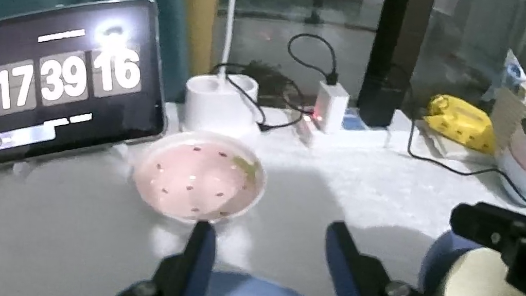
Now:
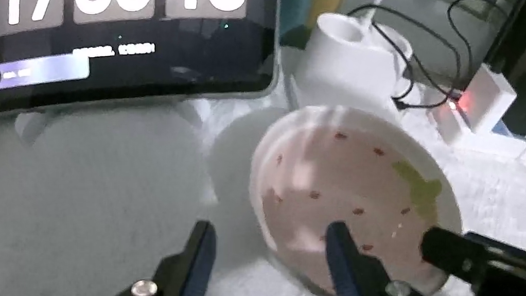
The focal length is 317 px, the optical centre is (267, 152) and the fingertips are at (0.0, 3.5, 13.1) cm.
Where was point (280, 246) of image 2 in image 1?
[169, 218]
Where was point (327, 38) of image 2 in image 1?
[193, 93]
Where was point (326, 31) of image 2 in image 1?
[191, 89]
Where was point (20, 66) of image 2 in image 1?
[12, 134]
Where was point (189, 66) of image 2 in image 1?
[112, 125]
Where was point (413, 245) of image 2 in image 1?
[244, 203]
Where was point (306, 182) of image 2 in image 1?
[180, 179]
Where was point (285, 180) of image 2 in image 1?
[166, 179]
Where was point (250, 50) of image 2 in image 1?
[147, 110]
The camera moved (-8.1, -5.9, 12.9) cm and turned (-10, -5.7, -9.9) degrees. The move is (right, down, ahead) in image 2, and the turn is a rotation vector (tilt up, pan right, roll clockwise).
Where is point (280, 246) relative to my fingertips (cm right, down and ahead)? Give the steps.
Same point in image 1: (169, 218)
Lens distortion: small
With the camera's turn undone = (169, 218) rotated by (10, 5.7, 9.9) degrees = (199, 147)
Shift in y = 147 − 246 = -99 px
Pixels from centre = 147 − 152 = -5 px
Depth = (focal length × move down − pixels from centre × move ahead) ÷ shift = (317 × (-5.9) − (-5) × 12.9) ÷ (-99) = (-1870.3 − (-64.5)) ÷ (-99) = -1805.8 ÷ (-99) = 18.2 cm
Right of the camera ≈ 0.8 cm
Down from the camera ≈ 5.6 cm
Offset = (right, down, depth) − fingertips = (0.8, 5.6, 18.2) − (0.0, 3.5, 13.1) = (0.8, 2.1, 5.1) cm
Is that point where the fingertips would close? no
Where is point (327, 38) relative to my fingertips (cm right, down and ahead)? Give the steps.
Same point in image 1: (193, 93)
Lens distortion: too large to triangulate
Depth ≈ 22.5 cm
Right of the camera ≈ 4.5 cm
Down from the camera ≈ -8.6 cm
Offset = (right, down, depth) − fingertips = (4.5, -8.6, 22.5) − (0.0, 3.5, 13.1) = (4.5, -12.1, 9.4) cm
Is that point where the fingertips would close? no
